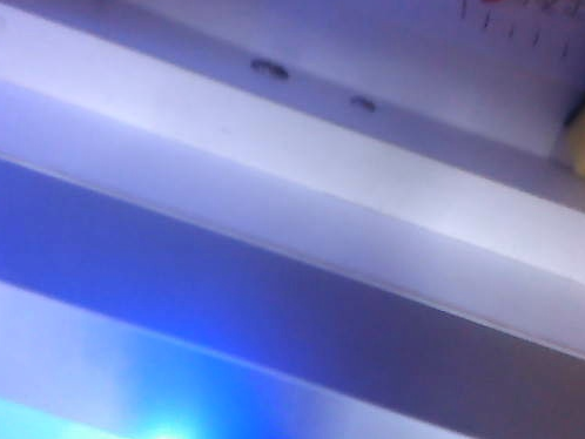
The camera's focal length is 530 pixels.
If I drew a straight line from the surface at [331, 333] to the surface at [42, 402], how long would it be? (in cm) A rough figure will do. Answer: About 4cm apart.
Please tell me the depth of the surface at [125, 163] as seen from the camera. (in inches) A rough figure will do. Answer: Estimated at 4in.
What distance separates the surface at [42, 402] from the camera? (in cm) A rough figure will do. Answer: Its depth is about 8cm.
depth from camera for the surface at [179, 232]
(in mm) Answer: Its depth is about 89mm.
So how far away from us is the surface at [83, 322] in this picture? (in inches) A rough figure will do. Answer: Depth: 3in.
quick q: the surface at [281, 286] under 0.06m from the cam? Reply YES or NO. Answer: NO
